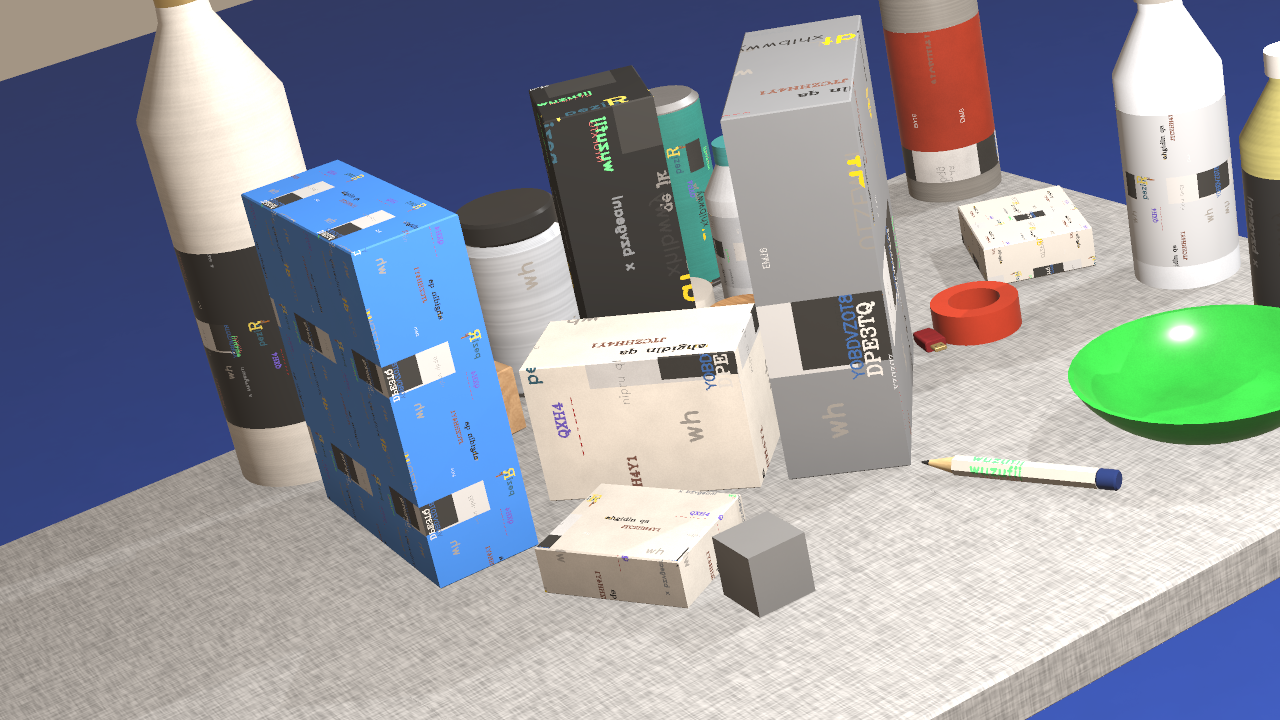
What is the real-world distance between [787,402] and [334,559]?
0.271 meters

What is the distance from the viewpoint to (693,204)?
4.799 ft

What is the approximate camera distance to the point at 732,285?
1444 mm

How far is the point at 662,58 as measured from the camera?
14.916 ft

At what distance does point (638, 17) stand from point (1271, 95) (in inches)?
147.69

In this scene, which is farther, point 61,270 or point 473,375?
point 61,270

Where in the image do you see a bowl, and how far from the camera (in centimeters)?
[1186,374], 121.9 centimeters

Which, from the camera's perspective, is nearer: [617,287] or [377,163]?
[617,287]

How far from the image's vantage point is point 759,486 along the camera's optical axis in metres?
1.207

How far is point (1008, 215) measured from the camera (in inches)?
56.37

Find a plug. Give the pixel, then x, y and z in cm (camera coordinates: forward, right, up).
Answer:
(930,340), at (132.5, 17.6, 1.2)

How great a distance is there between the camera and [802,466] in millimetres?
1204

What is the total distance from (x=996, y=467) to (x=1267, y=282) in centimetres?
21.5

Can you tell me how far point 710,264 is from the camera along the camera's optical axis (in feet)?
4.861

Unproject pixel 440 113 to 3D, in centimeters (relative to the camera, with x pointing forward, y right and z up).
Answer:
(449.8, -41.1, 50.8)

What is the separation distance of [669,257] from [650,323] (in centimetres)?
5.0

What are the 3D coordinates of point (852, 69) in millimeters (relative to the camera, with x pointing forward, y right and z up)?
(1161, 113, 154)

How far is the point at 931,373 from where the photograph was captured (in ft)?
4.261

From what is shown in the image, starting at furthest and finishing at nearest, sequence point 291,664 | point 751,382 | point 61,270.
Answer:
1. point 61,270
2. point 751,382
3. point 291,664
